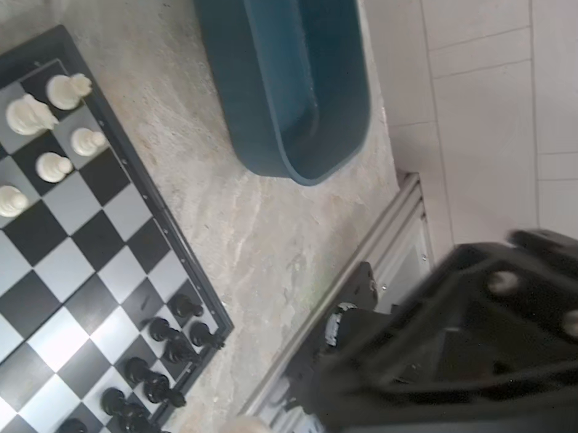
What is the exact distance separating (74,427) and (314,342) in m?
0.296

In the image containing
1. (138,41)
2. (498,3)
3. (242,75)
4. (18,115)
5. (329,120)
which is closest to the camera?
(18,115)

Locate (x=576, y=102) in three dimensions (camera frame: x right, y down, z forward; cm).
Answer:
(35.9, -13.3, 57.8)

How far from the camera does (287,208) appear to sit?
0.453 m

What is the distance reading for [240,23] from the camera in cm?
31.1

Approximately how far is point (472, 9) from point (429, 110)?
0.456 ft

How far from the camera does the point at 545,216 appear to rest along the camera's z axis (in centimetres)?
66.9

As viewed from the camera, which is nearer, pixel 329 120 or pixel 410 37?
pixel 329 120

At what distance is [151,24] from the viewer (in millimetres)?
310

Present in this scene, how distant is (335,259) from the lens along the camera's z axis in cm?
53.8

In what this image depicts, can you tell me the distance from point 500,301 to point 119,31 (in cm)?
28.6

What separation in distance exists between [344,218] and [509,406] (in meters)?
0.465

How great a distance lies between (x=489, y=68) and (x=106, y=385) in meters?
0.597

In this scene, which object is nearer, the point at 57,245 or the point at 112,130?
the point at 57,245

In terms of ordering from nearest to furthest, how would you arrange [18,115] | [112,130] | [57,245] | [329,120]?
[18,115]
[57,245]
[112,130]
[329,120]

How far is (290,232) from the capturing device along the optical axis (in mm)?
459

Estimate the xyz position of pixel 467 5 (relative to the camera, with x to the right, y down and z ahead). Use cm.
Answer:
(22.8, -25.7, 58.4)

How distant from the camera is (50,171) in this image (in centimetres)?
22.7

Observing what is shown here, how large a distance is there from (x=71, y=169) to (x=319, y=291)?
339 millimetres

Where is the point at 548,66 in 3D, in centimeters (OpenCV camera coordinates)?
(32.3, -17.5, 57.4)

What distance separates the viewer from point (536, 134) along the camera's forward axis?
62.0cm

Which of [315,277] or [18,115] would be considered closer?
[18,115]

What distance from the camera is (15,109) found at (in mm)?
209
